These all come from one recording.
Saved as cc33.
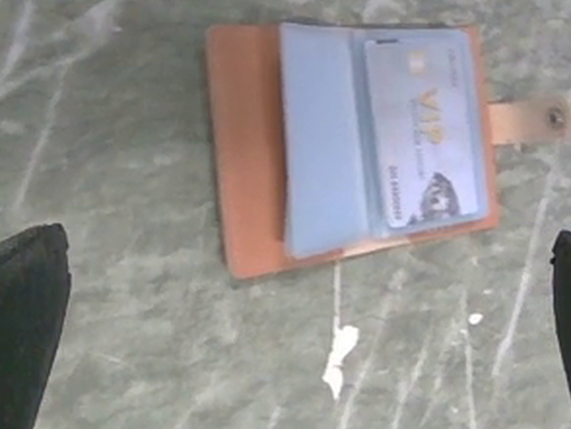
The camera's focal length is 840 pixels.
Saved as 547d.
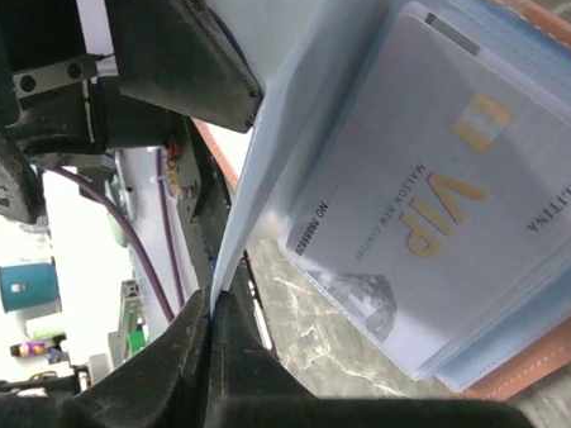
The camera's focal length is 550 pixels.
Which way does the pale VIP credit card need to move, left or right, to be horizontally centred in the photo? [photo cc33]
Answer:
Left
